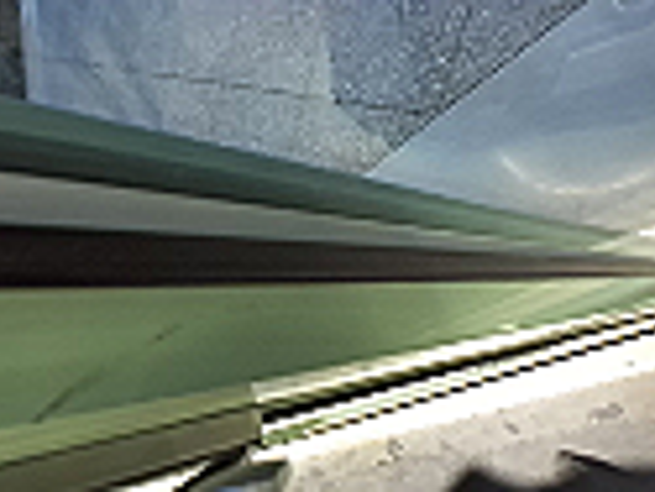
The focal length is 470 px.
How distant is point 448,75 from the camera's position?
100.8 cm

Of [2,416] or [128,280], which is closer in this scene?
[128,280]

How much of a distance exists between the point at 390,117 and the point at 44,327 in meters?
1.03

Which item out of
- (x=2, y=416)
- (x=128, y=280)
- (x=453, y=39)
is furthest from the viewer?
(x=453, y=39)

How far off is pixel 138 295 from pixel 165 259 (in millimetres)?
15

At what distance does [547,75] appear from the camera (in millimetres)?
910

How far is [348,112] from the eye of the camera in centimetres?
116.1

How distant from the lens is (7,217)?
139 millimetres

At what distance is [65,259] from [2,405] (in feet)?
0.29

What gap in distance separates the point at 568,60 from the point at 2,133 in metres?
0.98

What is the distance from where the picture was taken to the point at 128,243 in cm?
15.7

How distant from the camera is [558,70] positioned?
2.950 feet

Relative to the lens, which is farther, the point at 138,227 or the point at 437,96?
the point at 437,96

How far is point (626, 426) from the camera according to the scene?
0.85m

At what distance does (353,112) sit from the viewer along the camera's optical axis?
45.35 inches

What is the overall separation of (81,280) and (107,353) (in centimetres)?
5.9

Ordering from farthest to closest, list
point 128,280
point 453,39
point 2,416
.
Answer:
point 453,39, point 2,416, point 128,280

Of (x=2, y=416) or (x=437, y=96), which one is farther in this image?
(x=437, y=96)

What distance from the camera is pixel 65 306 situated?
0.15 m

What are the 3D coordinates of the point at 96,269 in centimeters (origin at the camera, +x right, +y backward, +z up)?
(-7.1, -14.7, -0.7)

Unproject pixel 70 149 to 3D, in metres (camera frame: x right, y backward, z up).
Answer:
(-0.084, -0.156, 0.032)

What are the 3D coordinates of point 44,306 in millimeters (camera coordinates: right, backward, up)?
(-88, -149, -19)

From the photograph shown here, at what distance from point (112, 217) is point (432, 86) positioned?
38.71 inches
